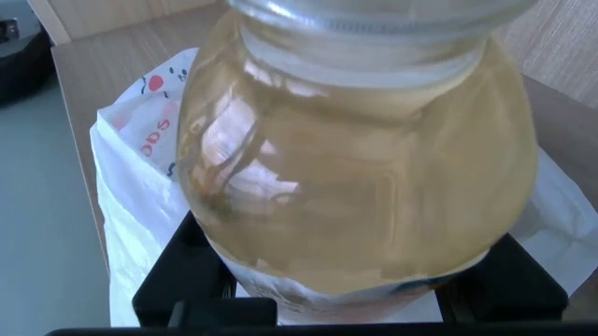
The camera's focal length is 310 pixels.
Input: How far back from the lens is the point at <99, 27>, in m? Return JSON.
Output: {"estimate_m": 0.432}
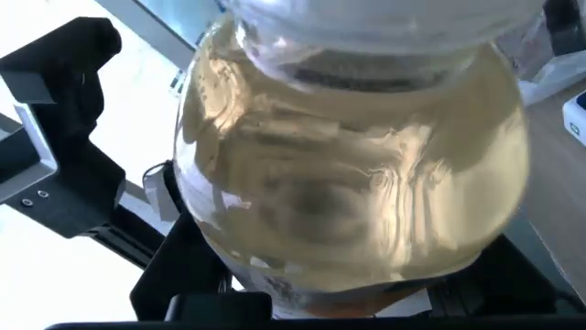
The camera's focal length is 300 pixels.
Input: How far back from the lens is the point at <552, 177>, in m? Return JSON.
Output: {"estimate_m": 0.414}
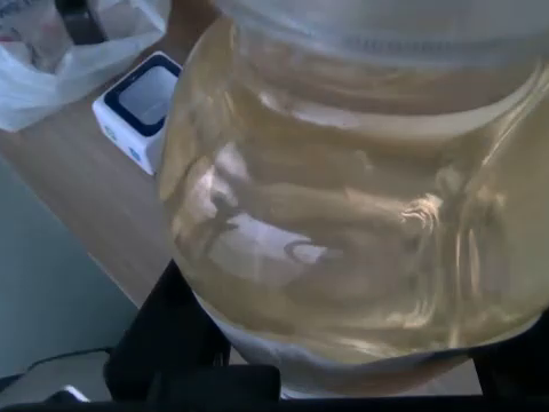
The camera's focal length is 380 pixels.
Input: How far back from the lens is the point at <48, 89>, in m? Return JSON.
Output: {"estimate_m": 0.436}
